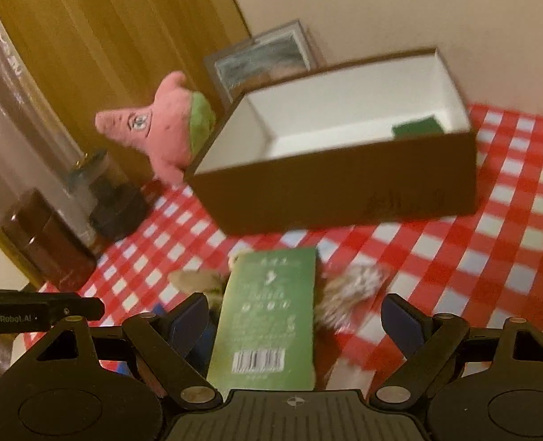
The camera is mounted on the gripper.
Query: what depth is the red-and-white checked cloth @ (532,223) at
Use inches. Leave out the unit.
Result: 11.2
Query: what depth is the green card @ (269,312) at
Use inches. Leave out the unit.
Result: 12.1
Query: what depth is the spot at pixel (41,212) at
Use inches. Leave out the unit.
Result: 19.1
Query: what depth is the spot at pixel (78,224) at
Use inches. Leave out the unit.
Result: 23.1
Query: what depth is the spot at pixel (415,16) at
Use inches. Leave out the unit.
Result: 17.4
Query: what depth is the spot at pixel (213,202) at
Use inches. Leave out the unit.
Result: 16.8
